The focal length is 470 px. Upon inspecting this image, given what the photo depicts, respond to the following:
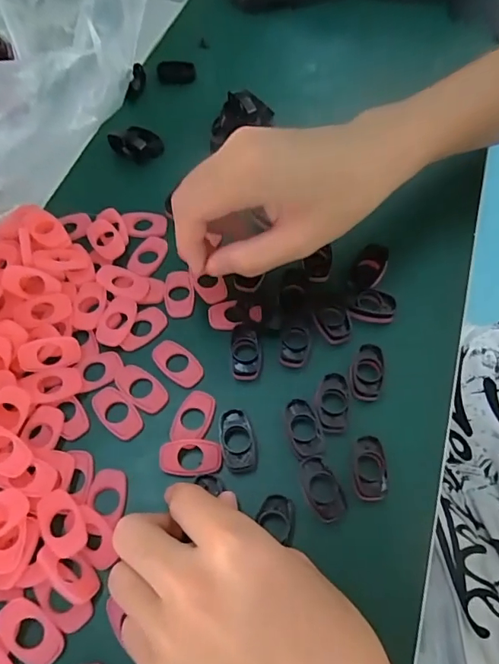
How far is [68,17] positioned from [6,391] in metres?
0.33

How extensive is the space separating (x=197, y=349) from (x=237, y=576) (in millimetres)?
144

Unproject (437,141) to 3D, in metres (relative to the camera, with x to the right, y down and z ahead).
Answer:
(0.103, -0.104, 0.266)

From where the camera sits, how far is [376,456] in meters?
0.25

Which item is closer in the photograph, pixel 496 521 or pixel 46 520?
pixel 46 520

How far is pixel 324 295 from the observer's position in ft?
0.99

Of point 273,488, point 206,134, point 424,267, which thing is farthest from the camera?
point 206,134

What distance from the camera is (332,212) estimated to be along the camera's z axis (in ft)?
0.80

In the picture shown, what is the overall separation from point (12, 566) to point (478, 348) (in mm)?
383

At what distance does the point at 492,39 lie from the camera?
45.4 cm

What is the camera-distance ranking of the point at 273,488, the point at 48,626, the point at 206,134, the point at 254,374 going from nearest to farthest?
the point at 48,626, the point at 273,488, the point at 254,374, the point at 206,134

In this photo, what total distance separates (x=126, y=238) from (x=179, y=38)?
252mm

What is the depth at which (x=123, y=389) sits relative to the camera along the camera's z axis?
0.882ft

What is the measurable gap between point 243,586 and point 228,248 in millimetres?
160

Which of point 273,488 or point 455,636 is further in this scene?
point 455,636

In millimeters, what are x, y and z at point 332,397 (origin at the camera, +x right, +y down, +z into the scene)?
(48, 38, 271)

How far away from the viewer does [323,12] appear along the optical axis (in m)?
0.47

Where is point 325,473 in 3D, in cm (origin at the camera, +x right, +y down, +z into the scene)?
(4.0, 7.4, 24.3)

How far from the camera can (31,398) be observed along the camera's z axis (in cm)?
25.2

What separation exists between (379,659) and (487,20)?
52.5cm

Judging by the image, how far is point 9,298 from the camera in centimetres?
27.8

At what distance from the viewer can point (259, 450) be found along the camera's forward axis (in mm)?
258

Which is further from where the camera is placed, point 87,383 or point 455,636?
point 455,636
